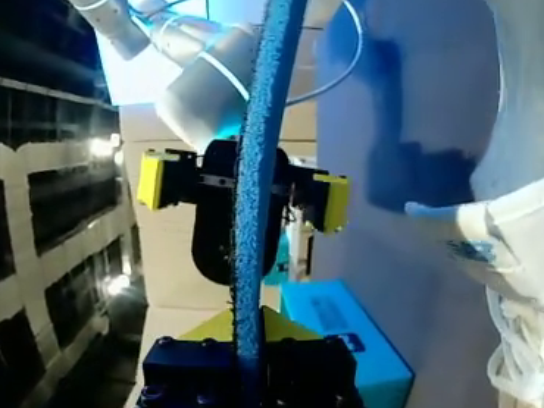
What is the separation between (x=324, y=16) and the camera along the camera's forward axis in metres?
1.885

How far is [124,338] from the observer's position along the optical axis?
5.079 metres

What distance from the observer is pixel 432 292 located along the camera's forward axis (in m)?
0.326

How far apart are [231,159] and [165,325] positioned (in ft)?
9.061

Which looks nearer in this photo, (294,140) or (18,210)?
(294,140)

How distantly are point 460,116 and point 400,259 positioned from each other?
8.76 inches

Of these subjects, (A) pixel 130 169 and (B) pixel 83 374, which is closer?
(A) pixel 130 169

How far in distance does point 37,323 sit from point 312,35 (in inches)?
180.57

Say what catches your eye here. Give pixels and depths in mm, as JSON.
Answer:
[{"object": "insole", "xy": [256, 198], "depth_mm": 68}]

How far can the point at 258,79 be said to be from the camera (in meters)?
0.062

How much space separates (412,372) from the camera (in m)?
0.340

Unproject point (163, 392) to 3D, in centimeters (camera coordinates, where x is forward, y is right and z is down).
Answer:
(6.1, -2.5, 4.6)

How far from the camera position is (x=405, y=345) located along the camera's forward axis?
37.4cm

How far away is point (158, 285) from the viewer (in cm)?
265.4

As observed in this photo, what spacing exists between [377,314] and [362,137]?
1.066 ft

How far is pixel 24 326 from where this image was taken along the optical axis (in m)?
2.805

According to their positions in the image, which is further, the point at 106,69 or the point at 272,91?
the point at 106,69

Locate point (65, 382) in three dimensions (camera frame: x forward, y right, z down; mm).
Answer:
(3352, -3040, 2774)
